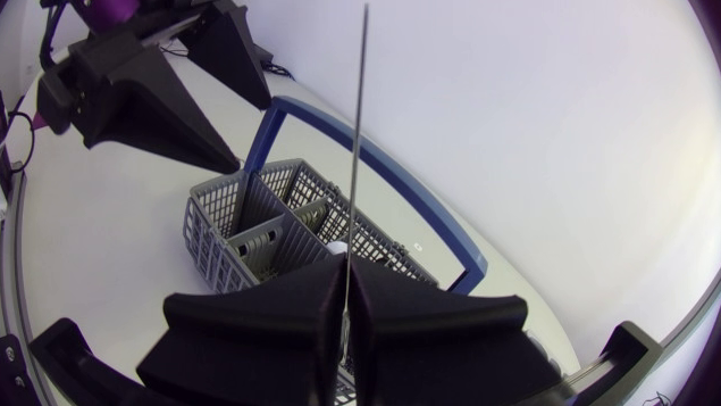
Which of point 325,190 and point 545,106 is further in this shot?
point 545,106

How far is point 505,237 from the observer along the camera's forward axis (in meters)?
0.647

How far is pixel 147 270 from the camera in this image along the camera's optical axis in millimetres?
213

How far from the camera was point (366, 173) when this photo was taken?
0.613 metres

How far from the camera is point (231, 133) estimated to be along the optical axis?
47.7 centimetres

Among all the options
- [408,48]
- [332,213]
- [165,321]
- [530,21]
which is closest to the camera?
[165,321]

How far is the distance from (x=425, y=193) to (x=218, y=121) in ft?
1.674

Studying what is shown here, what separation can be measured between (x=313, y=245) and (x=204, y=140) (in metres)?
0.152

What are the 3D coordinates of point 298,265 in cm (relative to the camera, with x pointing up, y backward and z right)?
(-6.3, -24.8, -6.2)

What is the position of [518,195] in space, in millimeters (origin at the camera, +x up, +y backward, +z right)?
(17, -602, 425)

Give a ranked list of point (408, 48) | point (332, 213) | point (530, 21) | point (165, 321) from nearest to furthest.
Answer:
1. point (165, 321)
2. point (332, 213)
3. point (530, 21)
4. point (408, 48)

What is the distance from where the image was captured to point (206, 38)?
0.124 metres

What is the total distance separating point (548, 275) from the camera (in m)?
0.588

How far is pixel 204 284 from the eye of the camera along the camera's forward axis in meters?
0.247

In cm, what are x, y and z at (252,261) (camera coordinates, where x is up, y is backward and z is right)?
(-5.8, -23.6, -10.6)

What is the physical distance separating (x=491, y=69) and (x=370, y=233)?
1.877 feet

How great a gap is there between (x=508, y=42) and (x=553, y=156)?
31.8 cm

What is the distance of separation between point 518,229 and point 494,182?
5.91 inches

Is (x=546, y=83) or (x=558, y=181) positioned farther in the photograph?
(x=558, y=181)

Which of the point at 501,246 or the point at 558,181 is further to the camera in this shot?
the point at 501,246

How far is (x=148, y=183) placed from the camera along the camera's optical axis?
28.8cm

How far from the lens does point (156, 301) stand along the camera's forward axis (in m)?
0.196

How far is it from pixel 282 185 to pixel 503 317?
0.302m
